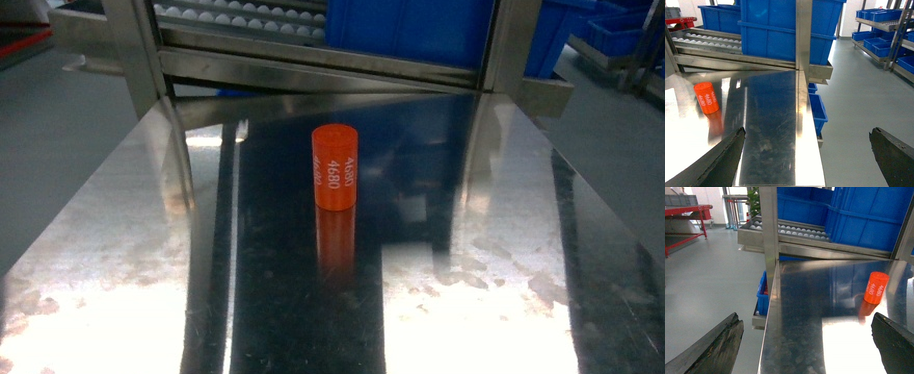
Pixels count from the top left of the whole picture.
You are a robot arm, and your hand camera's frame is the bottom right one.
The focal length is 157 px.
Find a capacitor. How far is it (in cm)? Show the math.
Location: (875, 287)
Edge pixels: (870, 303), (881, 272)
Size in the image = √((881 − 870)² + (303 − 272)²) = 33 px
Physical size ≈ 9.5 cm
Depth = focal length × physical size ÷ size in the image = 157 × 9.5 ÷ 33 = 45.2 cm
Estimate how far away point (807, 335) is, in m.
0.36
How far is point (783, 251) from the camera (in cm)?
73.9
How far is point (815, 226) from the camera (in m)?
1.17
